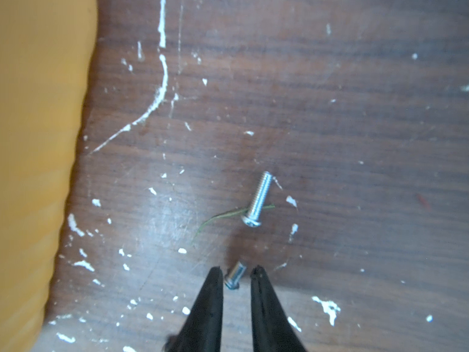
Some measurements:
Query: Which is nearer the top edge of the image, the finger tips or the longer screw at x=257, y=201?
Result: The longer screw at x=257, y=201.
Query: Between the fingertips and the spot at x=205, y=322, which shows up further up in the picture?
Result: The fingertips.
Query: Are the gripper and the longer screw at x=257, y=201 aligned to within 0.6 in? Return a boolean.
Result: False
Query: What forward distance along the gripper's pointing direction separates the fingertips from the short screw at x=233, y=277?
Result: 0.6 cm.
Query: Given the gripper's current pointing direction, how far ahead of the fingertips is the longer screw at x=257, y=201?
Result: 1.3 cm.
